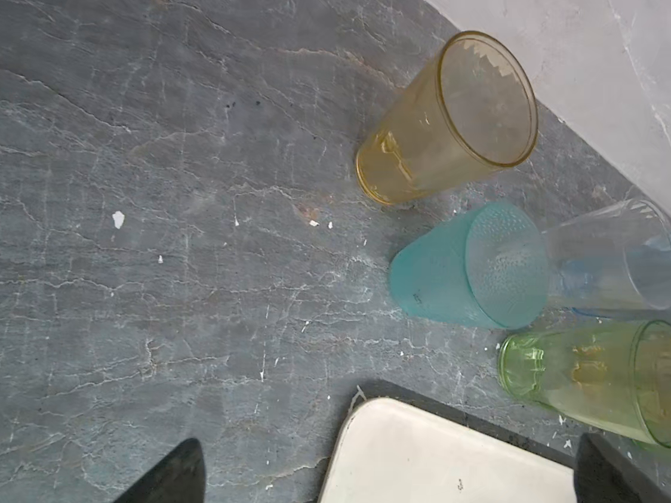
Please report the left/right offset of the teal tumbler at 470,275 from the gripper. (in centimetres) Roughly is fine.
right 5 centimetres
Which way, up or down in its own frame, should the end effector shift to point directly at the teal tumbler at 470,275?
down
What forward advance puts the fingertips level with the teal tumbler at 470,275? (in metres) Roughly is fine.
0.15 metres
